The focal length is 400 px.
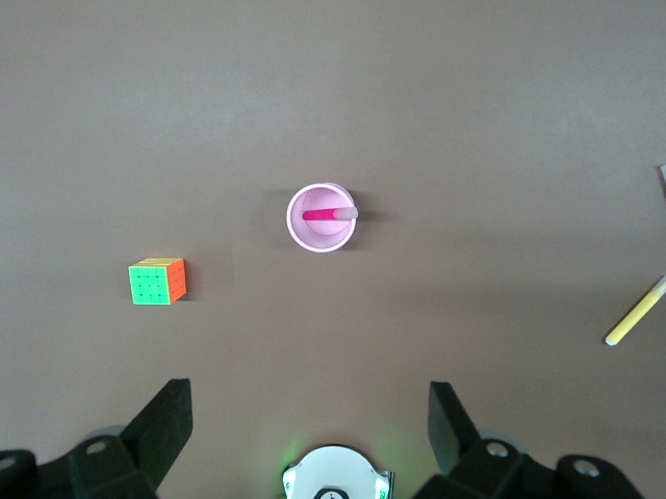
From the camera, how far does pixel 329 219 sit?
55.5cm

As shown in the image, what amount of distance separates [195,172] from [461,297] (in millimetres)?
456

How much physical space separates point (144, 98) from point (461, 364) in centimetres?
64.3

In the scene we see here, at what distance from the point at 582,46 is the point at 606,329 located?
0.415 m

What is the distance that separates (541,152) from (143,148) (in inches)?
23.30

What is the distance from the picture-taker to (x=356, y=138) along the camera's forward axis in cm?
58.9

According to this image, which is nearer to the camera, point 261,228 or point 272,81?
point 272,81

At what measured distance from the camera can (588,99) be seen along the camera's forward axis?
0.552 m

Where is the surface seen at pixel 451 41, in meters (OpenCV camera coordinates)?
(0.158, -0.293, 0.550)

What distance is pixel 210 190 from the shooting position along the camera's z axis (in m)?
0.622

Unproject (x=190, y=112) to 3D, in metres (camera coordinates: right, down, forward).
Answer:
(-0.216, -0.211, 0.599)

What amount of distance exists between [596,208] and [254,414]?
63.9cm

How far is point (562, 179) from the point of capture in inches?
22.76

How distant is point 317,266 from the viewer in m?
0.635

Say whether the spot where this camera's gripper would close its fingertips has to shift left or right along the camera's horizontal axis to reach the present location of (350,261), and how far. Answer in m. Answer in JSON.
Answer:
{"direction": "right", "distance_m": 0.033}

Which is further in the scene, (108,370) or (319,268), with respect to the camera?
(108,370)

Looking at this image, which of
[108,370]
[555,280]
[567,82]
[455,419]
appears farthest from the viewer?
[108,370]

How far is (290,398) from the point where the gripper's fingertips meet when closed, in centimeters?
56.2

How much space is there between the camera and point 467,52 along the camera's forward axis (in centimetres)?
55.2

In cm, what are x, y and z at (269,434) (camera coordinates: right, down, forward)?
(-11.8, 31.8, 71.0)

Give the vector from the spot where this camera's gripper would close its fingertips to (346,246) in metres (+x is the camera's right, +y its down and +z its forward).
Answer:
(0.026, -0.073, 0.461)

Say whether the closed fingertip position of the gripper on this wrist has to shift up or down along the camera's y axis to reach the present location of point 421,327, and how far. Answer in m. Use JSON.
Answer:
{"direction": "down", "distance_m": 0.056}

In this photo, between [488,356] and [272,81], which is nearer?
[272,81]

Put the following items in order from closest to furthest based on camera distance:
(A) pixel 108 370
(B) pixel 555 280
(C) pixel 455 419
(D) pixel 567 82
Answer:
1. (C) pixel 455 419
2. (D) pixel 567 82
3. (B) pixel 555 280
4. (A) pixel 108 370

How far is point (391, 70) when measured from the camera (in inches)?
22.24

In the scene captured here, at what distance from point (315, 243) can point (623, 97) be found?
1.536ft

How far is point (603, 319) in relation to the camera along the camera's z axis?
0.618 m
